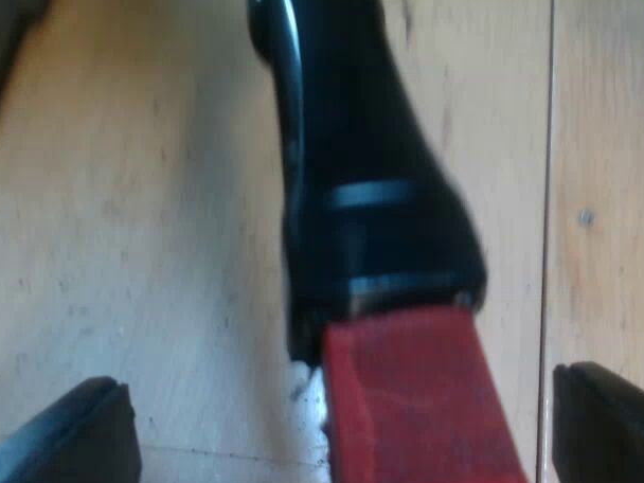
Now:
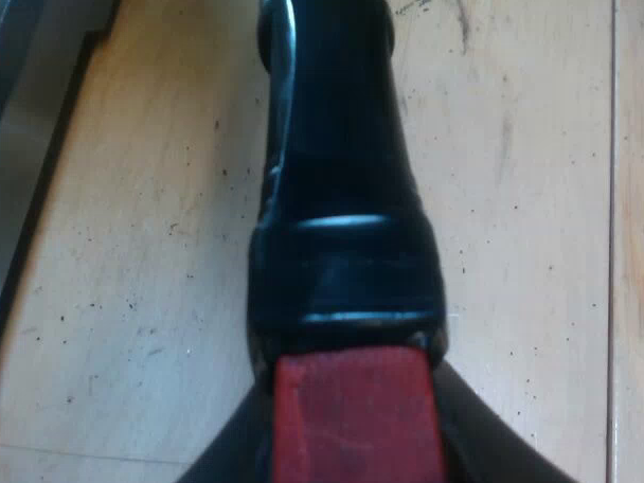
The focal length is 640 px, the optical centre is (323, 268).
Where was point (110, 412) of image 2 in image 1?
[36, 393]
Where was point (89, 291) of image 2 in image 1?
[18, 270]
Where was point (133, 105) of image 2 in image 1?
[72, 84]
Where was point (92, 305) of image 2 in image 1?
[21, 283]
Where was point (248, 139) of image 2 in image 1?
[189, 120]
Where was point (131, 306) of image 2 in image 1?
[62, 285]
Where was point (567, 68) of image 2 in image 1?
[505, 62]
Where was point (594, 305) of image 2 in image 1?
[528, 288]
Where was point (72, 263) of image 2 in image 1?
[1, 240]
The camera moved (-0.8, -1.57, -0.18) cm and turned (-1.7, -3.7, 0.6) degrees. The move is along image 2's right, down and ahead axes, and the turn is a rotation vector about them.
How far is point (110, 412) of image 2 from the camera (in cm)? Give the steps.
In image 1: (36, 393)
Lens distortion: small
With the camera's turn undone = (36, 393) rotated by (1.7, 3.7, -0.6) degrees = (87, 373)
Disparity in y = 373 - 412 = -39 px
Pixels from centre = 373 - 268 = 105 px
Depth = (focal length * move down - pixels from centre * move ahead) / disparity = (640 * (-1.57) - 105 * (-0.18)) / (-39) = (-1004.8 - (-18.9)) / (-39) = -985.9 / (-39) = 25.3 cm
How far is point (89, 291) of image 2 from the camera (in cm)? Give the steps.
In image 1: (18, 270)
Lens distortion: small
With the camera's turn undone = (18, 270) rotated by (1.7, 3.7, -0.6) degrees = (67, 254)
Disparity in y = 254 - 291 = -37 px
Pixels from centre = 254 - 268 = -14 px
Depth = (focal length * move down - pixels from centre * move ahead) / disparity = (640 * (-1.57) - (-14) * (-0.18)) / (-37) = (-1004.8 - 2.52) / (-37) = -1007.32 / (-37) = 27.2 cm
